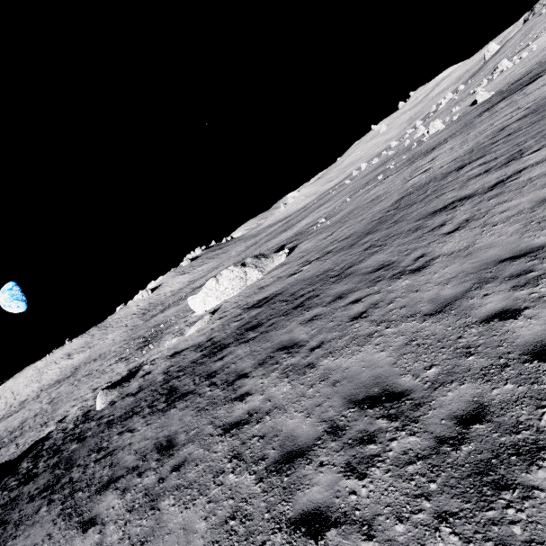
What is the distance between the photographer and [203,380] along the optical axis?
33.5 ft

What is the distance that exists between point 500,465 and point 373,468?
137 centimetres

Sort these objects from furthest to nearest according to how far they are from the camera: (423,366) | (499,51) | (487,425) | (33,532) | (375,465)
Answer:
(499,51) > (33,532) > (423,366) > (375,465) > (487,425)

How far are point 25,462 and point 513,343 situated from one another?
21.7m

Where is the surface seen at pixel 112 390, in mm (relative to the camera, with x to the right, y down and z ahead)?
(-9469, 6978, 16971)

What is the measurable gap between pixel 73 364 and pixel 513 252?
71005 millimetres

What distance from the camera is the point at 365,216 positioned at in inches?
759

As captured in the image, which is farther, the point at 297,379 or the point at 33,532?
the point at 33,532

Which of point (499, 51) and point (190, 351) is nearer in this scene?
point (190, 351)

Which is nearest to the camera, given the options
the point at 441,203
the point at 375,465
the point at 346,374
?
the point at 375,465

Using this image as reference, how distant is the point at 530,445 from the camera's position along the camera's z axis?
284 cm

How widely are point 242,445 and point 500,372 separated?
4.53m

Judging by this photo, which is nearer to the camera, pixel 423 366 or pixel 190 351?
pixel 423 366

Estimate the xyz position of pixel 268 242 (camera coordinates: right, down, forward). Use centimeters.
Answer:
(-76, -523, 4947)

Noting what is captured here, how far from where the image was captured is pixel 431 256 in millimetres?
8044

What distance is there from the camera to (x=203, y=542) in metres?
4.11

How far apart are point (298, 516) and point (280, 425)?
1828 mm

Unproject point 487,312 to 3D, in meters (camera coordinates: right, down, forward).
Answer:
(3.62, 0.67, 4.83)

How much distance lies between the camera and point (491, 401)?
3462mm

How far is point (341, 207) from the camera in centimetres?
3245

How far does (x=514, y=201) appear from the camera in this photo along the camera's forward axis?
307 inches

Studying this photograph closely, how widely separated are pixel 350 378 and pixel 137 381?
15.1m

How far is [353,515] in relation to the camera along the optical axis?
128 inches
